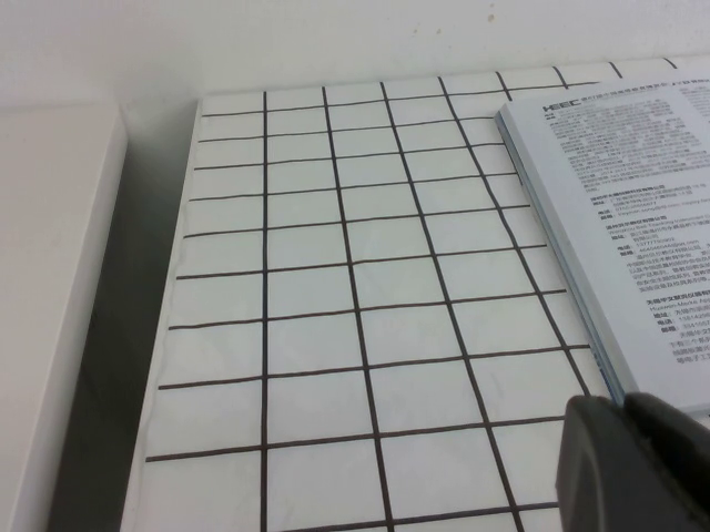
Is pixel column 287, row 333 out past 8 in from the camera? Yes
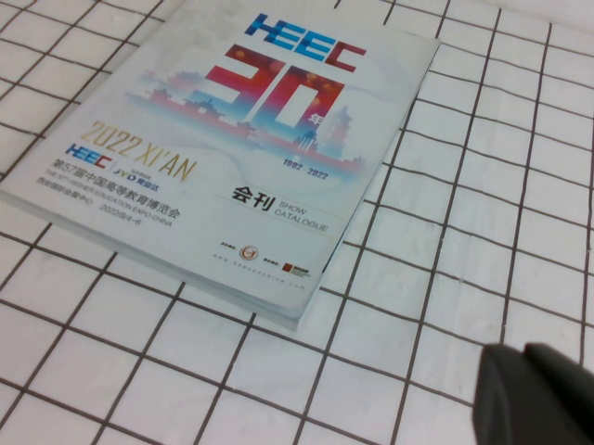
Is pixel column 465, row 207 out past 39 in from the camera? No
